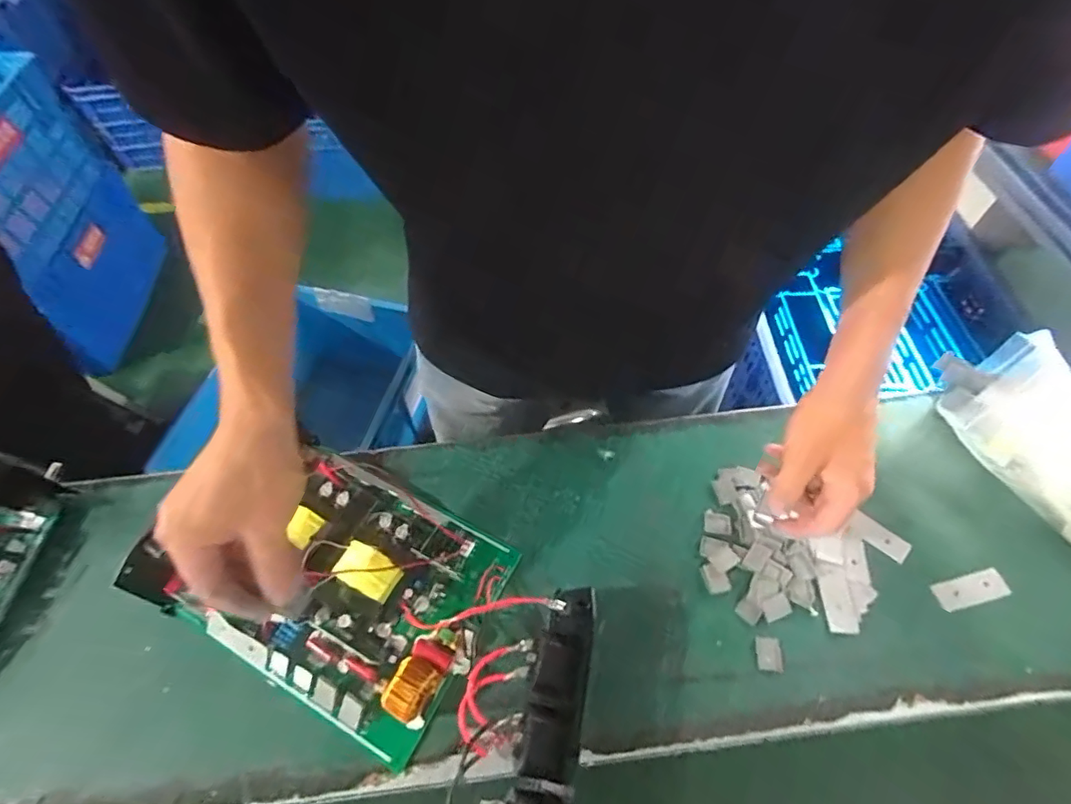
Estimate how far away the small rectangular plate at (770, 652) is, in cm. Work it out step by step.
Edges: (768, 636), (768, 672)
True size ≈ 2.9 cm
Apparent size = 672 − 636 = 36 px
Focal length ≈ 520 px
Depth = focal length × true size ÷ apparent size = 520 × 2.9 ÷ 36 = 41.9 cm
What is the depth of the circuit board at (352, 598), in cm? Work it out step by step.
Edges: (145, 533), (437, 710)
True size ≈ 29.2 cm
Apparent size = √((437 − 145)² + (710 − 533)²) = 341 px
Depth = focal length × true size ÷ apparent size = 520 × 29.2 ÷ 341 = 44.5 cm
